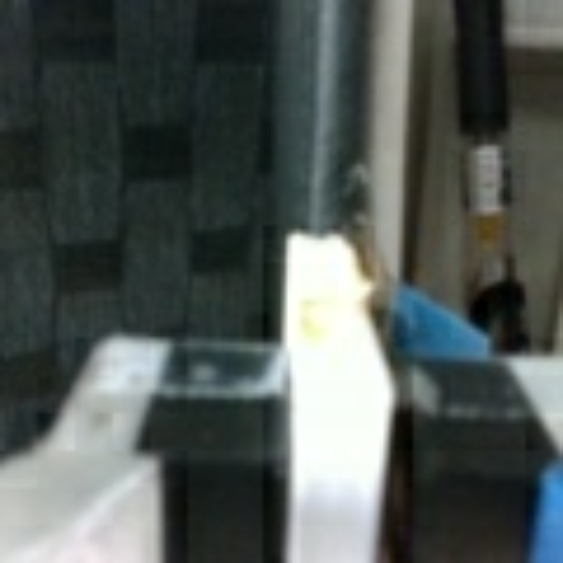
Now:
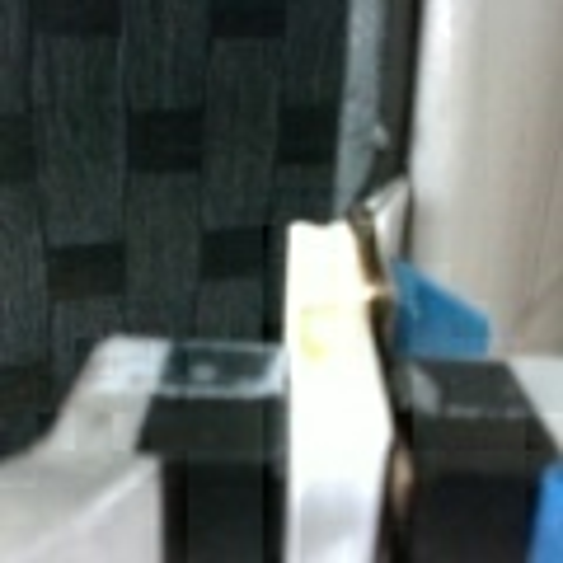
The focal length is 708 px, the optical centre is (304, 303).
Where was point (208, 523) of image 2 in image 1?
on the gripper
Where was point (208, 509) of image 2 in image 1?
on the gripper
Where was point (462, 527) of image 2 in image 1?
on the gripper
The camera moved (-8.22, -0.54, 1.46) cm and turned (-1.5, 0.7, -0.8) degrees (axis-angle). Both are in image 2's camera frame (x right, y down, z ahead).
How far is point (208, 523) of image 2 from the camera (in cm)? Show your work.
In image 1: it moves with the camera, so can't triangulate
Depth ≈ 6.2 cm
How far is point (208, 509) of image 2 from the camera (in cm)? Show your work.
In image 1: it moves with the camera, so can't triangulate
Depth ≈ 6.1 cm
